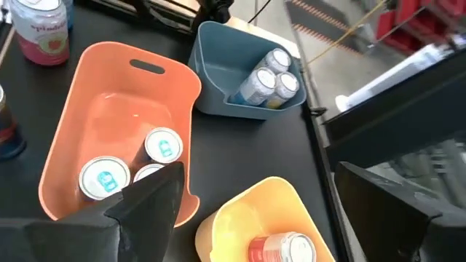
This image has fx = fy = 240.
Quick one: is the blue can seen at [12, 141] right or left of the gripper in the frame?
left
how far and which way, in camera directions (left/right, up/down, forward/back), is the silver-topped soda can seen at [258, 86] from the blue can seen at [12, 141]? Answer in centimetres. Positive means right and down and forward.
[34.3, -11.1, 20.2]
